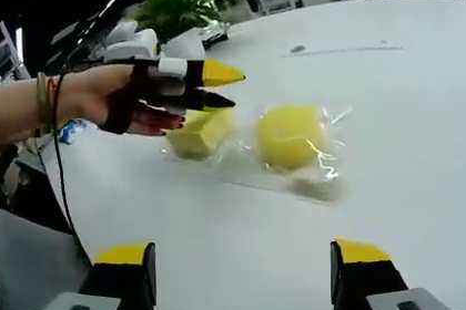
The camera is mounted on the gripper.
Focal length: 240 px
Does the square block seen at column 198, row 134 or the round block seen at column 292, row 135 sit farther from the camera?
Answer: the square block
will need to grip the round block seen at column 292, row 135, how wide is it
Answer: 0.079 m or so.
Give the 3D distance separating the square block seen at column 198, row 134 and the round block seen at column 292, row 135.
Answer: I'd say 0.145 m.
